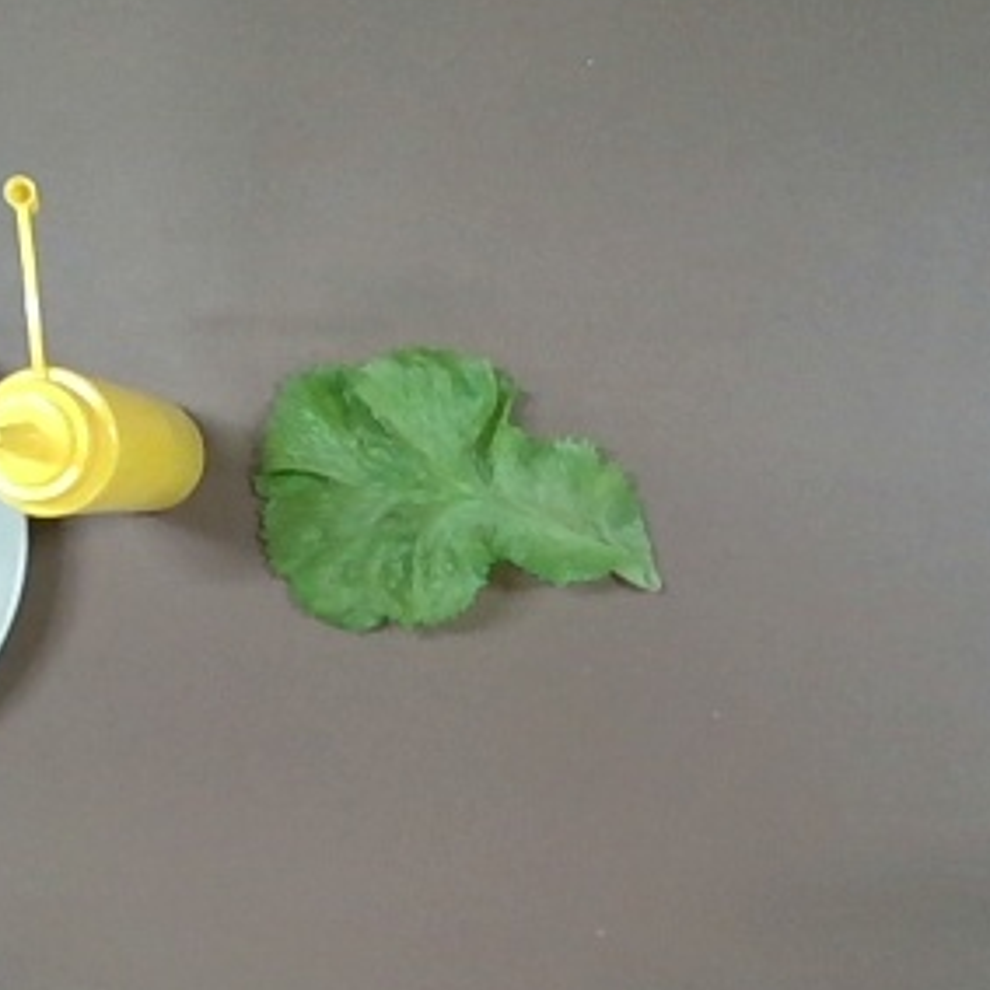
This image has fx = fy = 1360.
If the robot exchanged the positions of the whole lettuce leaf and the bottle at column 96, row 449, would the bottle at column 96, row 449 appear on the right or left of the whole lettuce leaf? right
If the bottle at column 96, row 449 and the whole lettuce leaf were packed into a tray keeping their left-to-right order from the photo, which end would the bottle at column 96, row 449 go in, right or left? left
